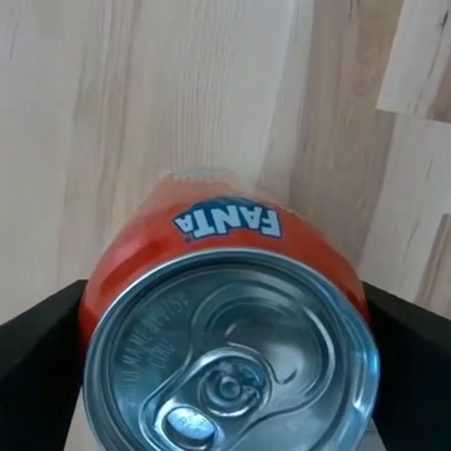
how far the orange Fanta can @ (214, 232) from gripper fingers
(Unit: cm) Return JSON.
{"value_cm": 4.2}
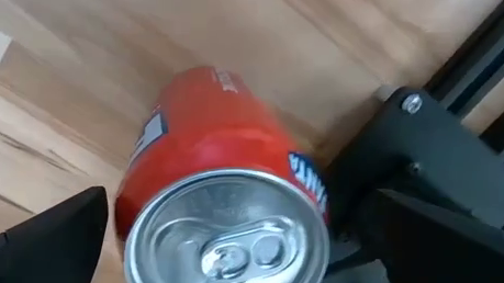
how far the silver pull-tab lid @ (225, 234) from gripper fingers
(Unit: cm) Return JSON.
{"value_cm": 1.5}
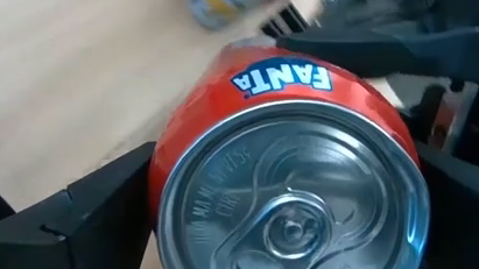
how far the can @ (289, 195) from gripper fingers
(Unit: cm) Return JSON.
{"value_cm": 3.3}
